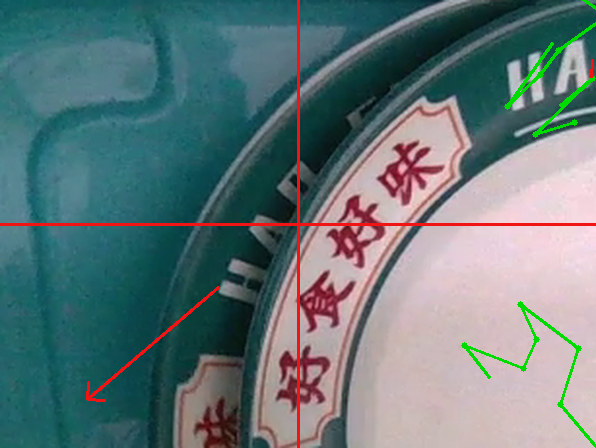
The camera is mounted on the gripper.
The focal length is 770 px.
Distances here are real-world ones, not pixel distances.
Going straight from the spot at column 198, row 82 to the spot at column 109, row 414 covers 7.1 cm.
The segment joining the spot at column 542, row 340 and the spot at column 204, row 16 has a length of 9.6 cm.
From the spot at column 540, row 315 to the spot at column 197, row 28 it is 9.2 cm.
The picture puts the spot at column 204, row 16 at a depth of 15.7 cm.
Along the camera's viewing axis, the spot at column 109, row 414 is 16.3 cm out.
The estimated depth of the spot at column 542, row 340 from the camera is 16.1 cm.
